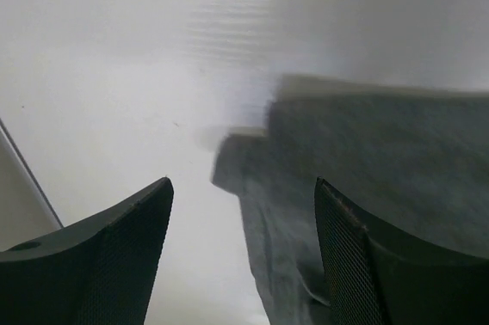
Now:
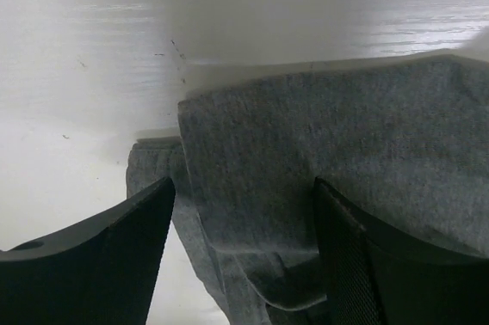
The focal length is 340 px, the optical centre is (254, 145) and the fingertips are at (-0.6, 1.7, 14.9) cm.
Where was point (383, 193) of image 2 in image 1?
[441, 214]
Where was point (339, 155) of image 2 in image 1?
[403, 171]
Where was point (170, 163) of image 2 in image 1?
[250, 157]
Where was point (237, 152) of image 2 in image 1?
[310, 152]
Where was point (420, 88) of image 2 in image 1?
[482, 122]
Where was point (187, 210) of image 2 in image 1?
[254, 201]
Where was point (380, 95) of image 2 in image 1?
[443, 123]
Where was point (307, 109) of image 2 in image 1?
[376, 126]
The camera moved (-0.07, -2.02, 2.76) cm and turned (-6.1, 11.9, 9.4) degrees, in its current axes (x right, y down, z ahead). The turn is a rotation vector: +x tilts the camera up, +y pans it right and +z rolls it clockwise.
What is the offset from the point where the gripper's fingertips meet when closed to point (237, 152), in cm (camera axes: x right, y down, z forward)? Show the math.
In image 1: (310, 152)
Lens distortion: small
With the camera's turn undone = (310, 152) rotated by (6.1, -11.9, -9.4) degrees = (237, 112)
Shift in y = 112 - 152 = -40 px
Pixels from centre = 112 - 145 = -33 px
Depth = (focal length × move down - pixels from centre × move ahead) / shift = (340 × (-2.02) - (-33) × 2.76) / (-40) = (-686.8 - (-91.08)) / (-40) = -595.72 / (-40) = 14.9 cm
Right of the camera = (x - centre x) × depth / focal length = (237 - 254) × 14.9 / 340 = -0.7 cm
Down from the camera = (y - centre y) × depth / focal length = (152 - 145) × 14.9 / 340 = 0.3 cm
Offset = (right, down, depth) - fingertips = (-0.7, 0.3, 14.9) - (-0.6, 1.7, 14.9) = (-0.1, -1.4, 0.0) cm
If I closed now, would that point be between the fingertips? maybe
